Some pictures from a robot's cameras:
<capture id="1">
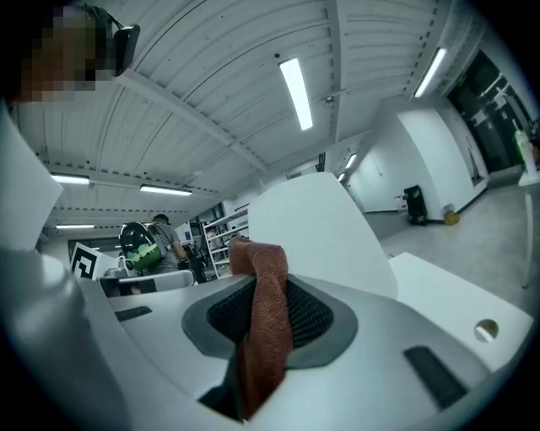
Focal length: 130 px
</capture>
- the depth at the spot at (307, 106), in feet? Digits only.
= 4.6
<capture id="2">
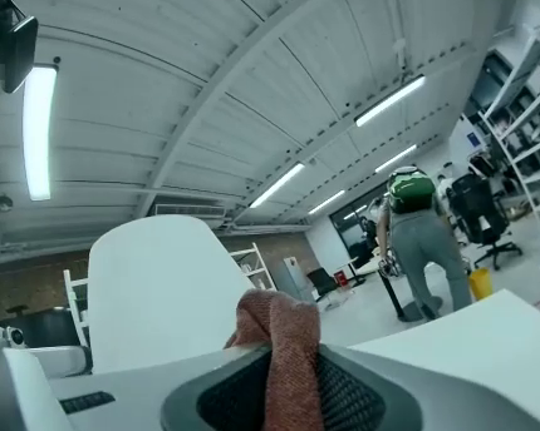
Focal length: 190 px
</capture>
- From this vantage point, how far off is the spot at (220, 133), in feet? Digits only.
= 7.7
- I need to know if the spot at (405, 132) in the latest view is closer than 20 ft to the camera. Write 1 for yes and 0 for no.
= 1
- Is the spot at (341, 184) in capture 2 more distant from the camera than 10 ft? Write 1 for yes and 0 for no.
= 1
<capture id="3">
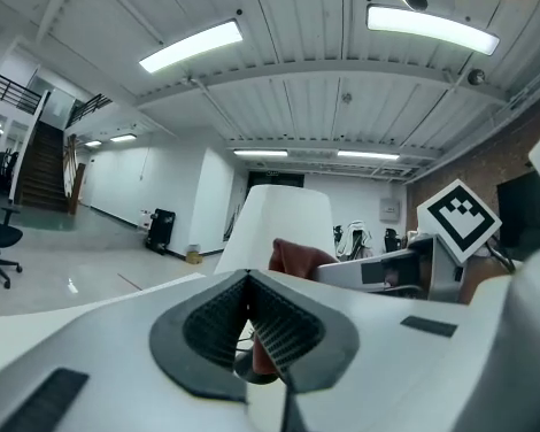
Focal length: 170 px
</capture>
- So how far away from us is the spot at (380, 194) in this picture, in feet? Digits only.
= 14.8
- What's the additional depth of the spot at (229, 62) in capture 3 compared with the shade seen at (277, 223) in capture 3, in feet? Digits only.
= 4.4
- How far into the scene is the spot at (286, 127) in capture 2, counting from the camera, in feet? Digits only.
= 8.9
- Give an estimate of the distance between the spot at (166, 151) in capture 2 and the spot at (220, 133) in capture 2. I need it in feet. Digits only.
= 2.2
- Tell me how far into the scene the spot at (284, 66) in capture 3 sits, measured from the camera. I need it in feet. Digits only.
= 5.1
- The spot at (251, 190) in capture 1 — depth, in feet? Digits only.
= 17.7
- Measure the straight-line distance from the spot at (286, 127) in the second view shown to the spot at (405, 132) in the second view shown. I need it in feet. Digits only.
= 10.5
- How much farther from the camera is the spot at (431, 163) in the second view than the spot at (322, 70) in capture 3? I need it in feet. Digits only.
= 9.9
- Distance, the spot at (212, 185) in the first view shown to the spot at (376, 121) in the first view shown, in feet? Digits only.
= 16.0
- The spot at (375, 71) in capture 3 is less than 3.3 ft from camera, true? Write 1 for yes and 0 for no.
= 0
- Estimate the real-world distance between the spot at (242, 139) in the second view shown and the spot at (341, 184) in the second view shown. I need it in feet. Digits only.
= 11.0
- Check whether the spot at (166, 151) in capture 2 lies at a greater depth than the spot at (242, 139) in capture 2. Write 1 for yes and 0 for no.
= 0
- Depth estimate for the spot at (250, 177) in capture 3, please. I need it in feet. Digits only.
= 16.8
